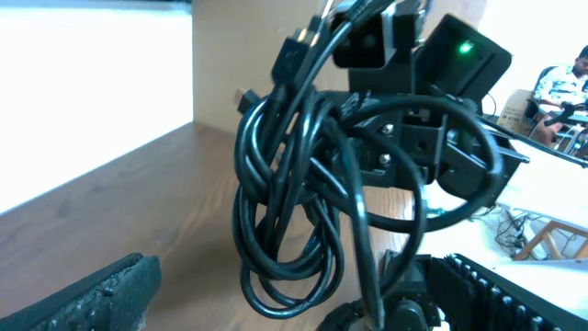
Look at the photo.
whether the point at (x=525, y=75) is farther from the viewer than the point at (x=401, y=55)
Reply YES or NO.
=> YES.
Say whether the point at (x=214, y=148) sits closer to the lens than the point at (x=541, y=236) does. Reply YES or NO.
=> YES.
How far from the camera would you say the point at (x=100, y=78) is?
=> ~71.7 cm.
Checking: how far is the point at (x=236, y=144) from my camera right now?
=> ~14.0 cm.
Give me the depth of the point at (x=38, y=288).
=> ~47.0 cm.
